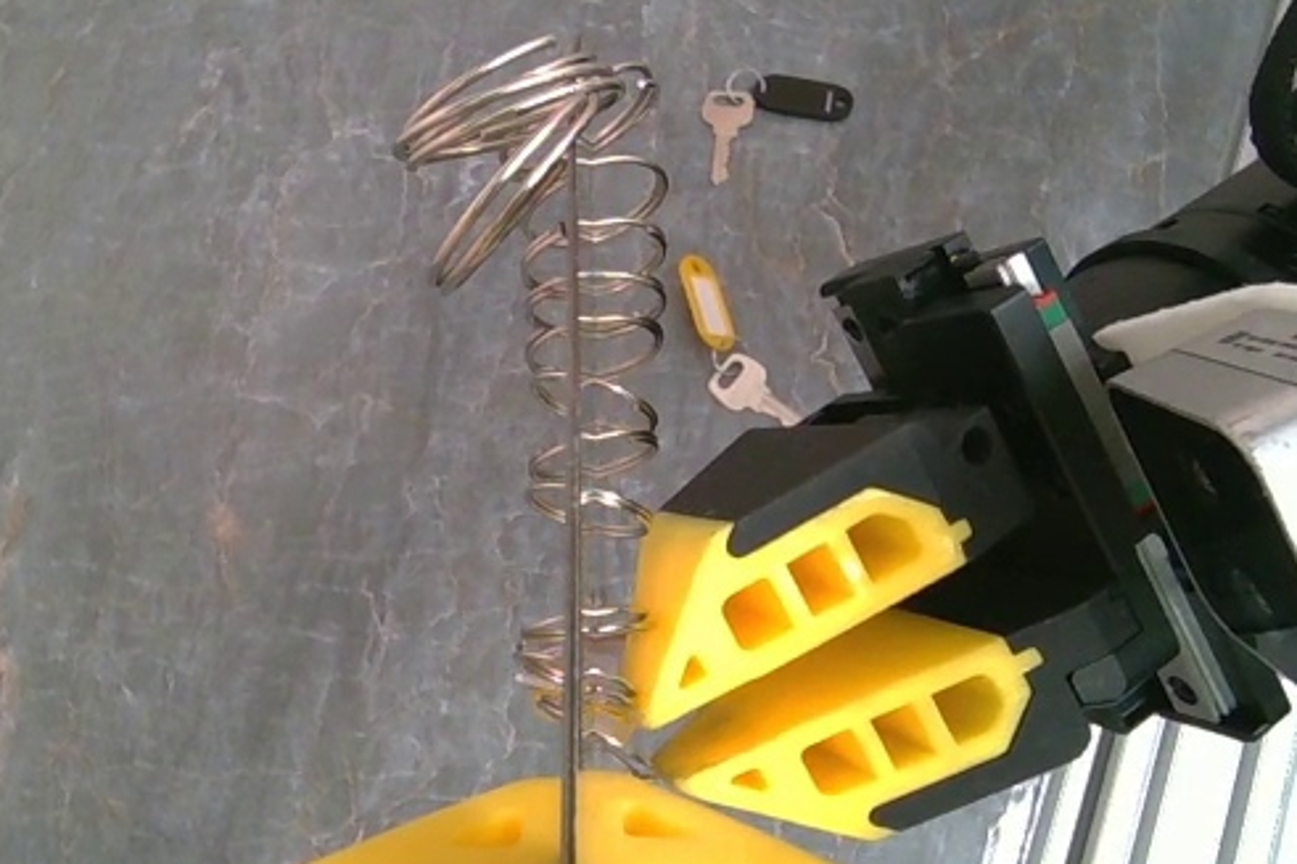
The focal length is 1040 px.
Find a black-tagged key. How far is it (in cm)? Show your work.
Location: (785, 93)
Edge pixels: (753, 90), (852, 106)
Size in pixels = sqrt((852 - 753)^2 + (106 - 90)^2) = 100 px
True size ≈ 4.9 cm
Depth = focal length * true size / size in pixels = 1040 * 4.9 / 100 = 51.0 cm
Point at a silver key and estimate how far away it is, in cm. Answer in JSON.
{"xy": [738, 384], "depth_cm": 46.9}
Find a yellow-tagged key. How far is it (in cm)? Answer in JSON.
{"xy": [703, 291], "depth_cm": 47.7}
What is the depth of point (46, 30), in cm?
56.6
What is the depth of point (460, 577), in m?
0.451
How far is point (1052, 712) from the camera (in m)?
0.173
